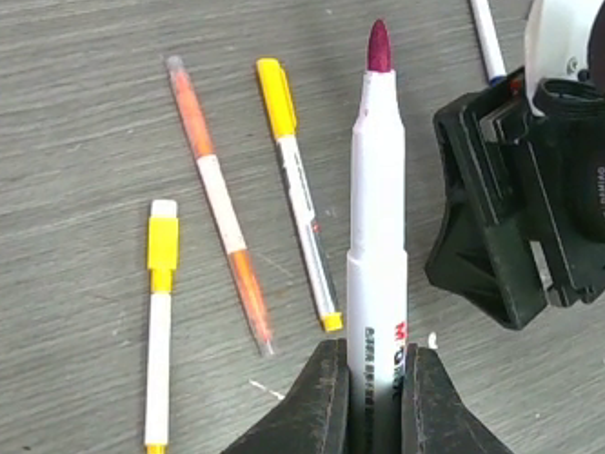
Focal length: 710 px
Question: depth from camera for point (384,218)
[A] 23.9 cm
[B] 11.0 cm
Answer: [B]

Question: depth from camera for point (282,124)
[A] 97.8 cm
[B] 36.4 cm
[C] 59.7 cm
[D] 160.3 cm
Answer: [B]

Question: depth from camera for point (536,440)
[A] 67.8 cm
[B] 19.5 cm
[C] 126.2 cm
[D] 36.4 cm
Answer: [D]

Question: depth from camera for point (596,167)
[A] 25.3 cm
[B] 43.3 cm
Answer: [A]

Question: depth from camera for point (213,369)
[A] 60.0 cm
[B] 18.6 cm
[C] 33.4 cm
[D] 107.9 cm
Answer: [C]

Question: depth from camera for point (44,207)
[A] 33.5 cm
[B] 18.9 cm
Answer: [A]

